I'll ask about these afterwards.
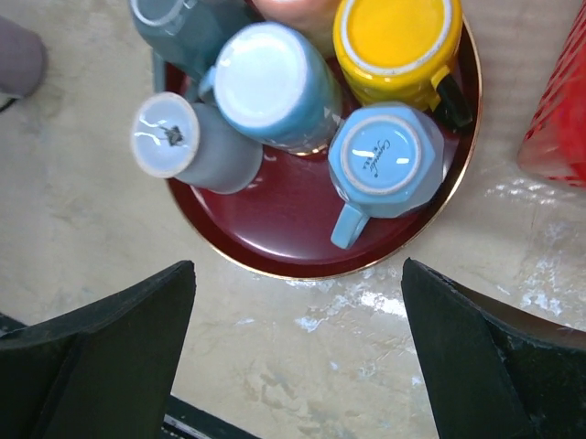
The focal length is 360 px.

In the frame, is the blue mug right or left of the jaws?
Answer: right
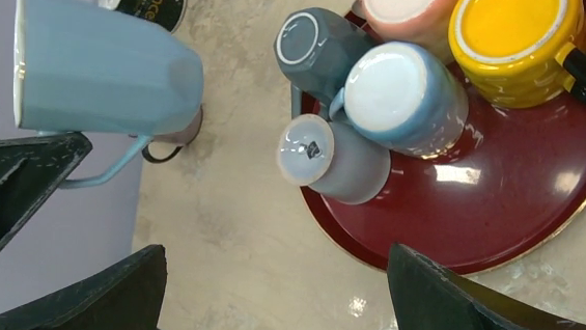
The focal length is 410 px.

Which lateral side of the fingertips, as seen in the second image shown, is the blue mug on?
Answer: left
